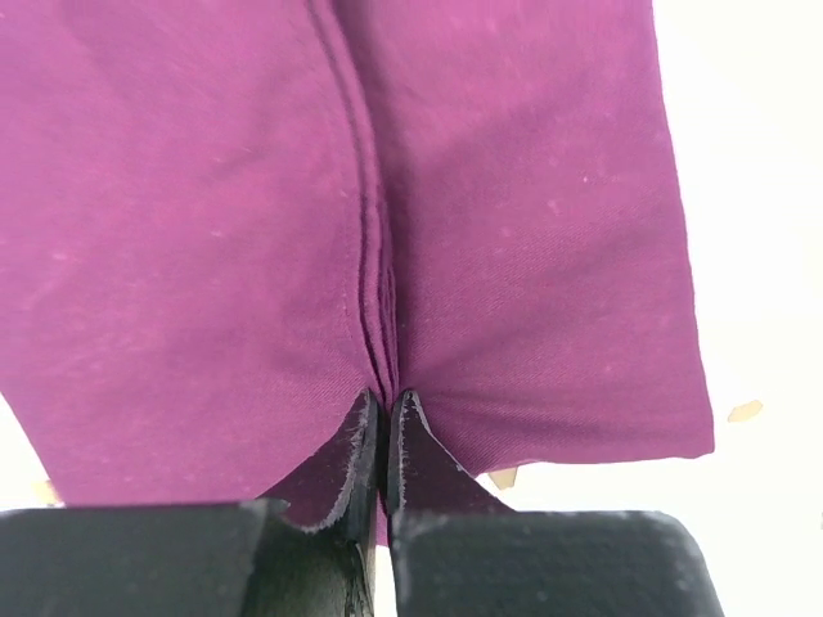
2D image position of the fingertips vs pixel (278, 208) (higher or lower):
lower
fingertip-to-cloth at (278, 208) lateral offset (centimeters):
3.8 to the left
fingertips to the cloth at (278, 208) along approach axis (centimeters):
5.3
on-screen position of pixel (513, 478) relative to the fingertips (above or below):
below
